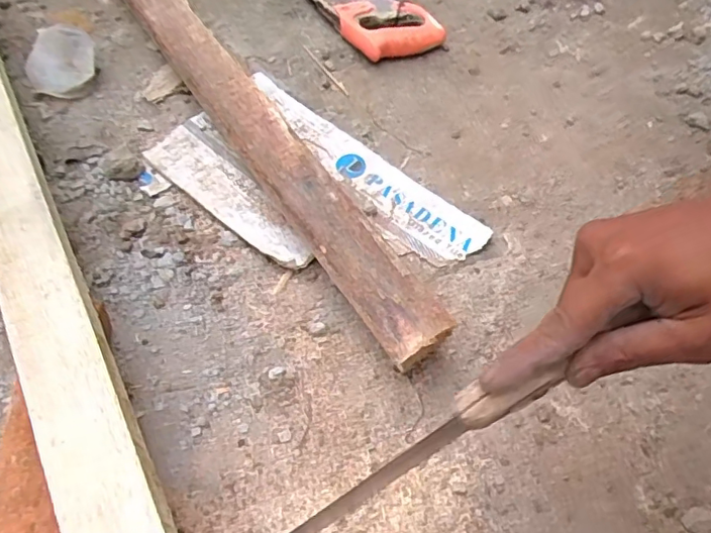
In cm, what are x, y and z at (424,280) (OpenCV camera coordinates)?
(6.8, 1.3, 56.7)

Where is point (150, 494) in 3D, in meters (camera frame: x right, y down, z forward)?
(-0.124, 0.138, 0.349)

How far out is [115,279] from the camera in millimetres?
564

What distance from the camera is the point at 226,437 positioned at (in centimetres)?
47.8

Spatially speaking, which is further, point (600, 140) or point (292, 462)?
point (600, 140)

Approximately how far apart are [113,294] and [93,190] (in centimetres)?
14.8

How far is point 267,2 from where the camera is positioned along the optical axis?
839 millimetres

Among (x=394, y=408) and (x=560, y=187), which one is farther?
(x=560, y=187)

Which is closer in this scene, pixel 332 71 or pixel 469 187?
pixel 469 187

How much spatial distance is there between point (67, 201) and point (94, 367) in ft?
0.992

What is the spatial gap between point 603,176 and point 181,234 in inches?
18.36

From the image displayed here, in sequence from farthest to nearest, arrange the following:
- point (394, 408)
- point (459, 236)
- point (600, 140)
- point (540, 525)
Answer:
point (600, 140)
point (459, 236)
point (394, 408)
point (540, 525)

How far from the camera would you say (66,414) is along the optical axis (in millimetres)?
379

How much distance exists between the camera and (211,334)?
53.4 centimetres

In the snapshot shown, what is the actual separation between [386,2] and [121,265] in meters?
0.494

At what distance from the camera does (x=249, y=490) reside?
453 millimetres

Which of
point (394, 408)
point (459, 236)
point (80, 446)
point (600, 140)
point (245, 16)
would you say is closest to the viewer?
point (80, 446)

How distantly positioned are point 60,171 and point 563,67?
63.4cm

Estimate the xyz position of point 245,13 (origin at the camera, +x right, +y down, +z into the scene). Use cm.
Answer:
(-15.5, -35.7, 81.4)

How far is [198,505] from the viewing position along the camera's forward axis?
44.5 centimetres

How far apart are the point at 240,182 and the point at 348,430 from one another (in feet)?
0.992

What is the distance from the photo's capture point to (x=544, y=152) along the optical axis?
666 millimetres

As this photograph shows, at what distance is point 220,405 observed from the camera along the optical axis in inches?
19.44
